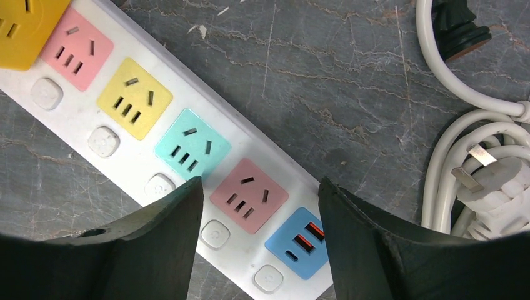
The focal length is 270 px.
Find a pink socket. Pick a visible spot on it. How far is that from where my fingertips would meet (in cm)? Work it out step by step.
Where the fingertips would meet: at (260, 181), depth ≈ 15.0 cm
Pink socket: at (249, 195), depth ≈ 15.3 cm
Ahead = object depth - fingertip depth = 15.3 - 15.0 = 0.3 cm
Right of the fingertips ≈ -0.7 cm
Down from the fingertips ≈ 0.9 cm
Total distance = √(ahead² + right² + down²) = √(0.3² + (-0.7)² + 0.9²) = 1.2 cm
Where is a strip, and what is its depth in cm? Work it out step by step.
Pixel: (69, 112)
Edges: (125, 192), (210, 88)
Size in pixels = √((210 - 125)² + (192 - 88)²) = 134 px
Real size ≈ 7.9 cm
Distance = focal length · real size / size in pixels = 270 · 7.9 / 134 = 15.9 cm
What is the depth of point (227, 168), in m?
0.151
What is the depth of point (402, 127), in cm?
16.9
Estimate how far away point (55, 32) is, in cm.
14.5
